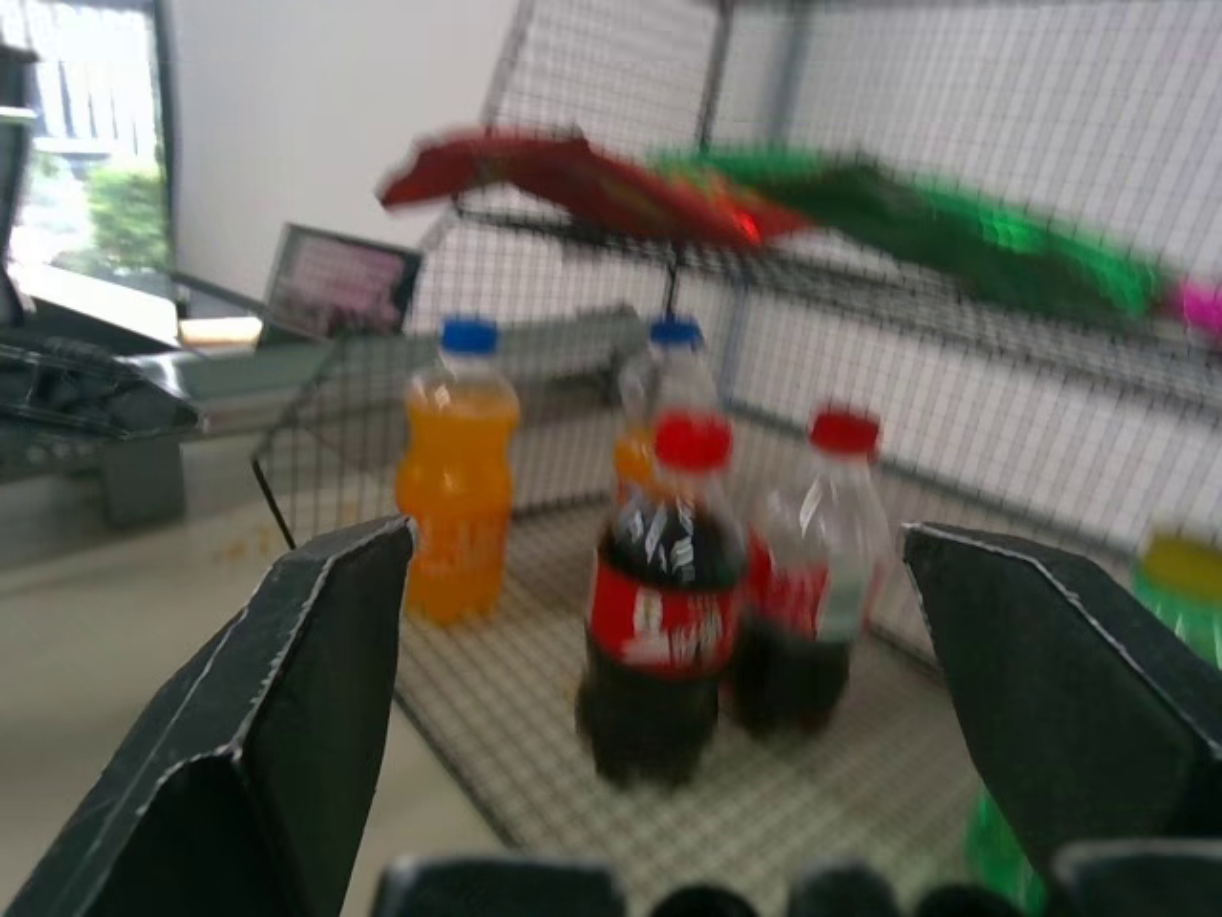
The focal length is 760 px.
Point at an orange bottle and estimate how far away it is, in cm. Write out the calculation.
Position in the image: (455, 478)
Opposite edges: (443, 624), (467, 319)
Apparent span = sqrt((467 - 443)**2 + (624 - 319)**2) = 306 px
Actual span ~ 15.6 cm
Distance = focal length * actual span / apparent span = 760 * 15.6 / 306 = 38.7 cm
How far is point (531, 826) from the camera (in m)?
0.290
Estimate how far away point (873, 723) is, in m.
0.369
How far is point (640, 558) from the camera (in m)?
0.281
